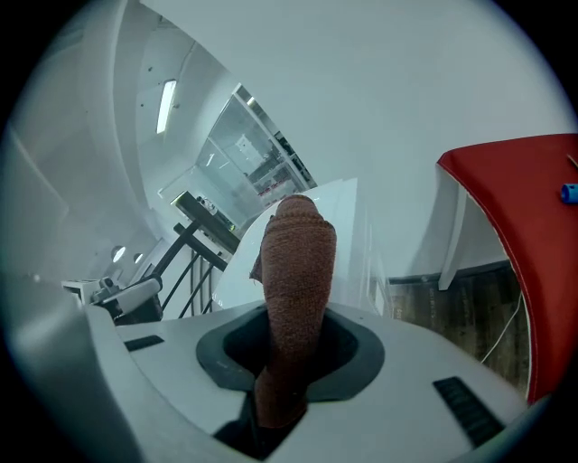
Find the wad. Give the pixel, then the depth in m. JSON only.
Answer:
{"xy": [296, 261], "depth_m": 0.076}

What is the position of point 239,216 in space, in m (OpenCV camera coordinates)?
(-1.819, -0.585, 4.559)

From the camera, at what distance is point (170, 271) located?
2054mm

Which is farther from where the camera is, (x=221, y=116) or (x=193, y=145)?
(x=193, y=145)

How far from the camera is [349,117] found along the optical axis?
10.58 inches

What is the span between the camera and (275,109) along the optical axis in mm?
312

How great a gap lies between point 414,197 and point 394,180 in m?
0.10

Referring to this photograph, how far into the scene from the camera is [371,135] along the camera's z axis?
27.9 cm

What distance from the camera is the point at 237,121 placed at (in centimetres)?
222.5

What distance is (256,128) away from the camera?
225.9 centimetres

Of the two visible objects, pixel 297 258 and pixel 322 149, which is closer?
pixel 297 258

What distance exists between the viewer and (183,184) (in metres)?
3.27

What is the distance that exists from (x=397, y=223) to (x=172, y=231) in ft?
14.99

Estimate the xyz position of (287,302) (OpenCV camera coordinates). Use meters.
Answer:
(-0.002, 0.038, 0.071)

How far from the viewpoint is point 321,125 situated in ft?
1.01

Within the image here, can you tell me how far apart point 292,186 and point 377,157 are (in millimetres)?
2568

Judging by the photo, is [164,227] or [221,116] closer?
[221,116]

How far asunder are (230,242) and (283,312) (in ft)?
4.89
